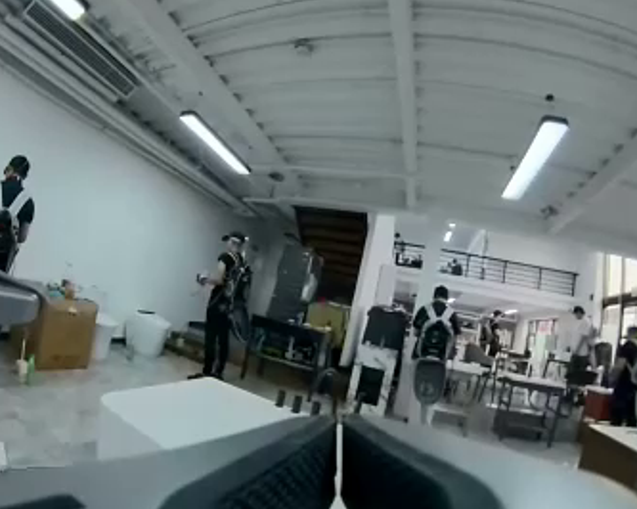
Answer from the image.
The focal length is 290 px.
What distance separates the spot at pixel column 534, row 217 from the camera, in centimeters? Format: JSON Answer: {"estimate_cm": 312.3}
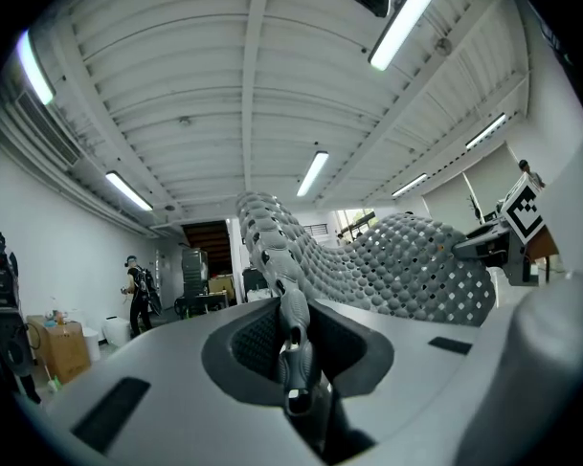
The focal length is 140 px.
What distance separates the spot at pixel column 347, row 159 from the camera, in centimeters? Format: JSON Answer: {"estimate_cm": 238.3}
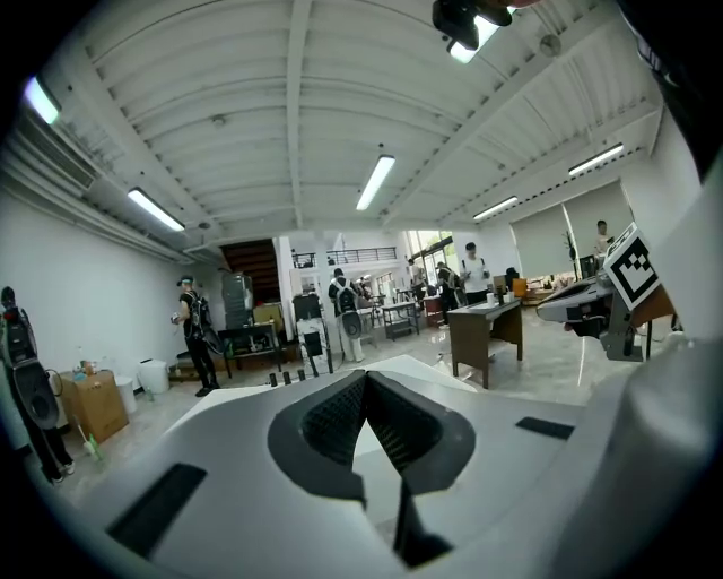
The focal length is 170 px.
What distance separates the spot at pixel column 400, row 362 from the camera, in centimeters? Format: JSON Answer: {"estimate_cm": 116.2}
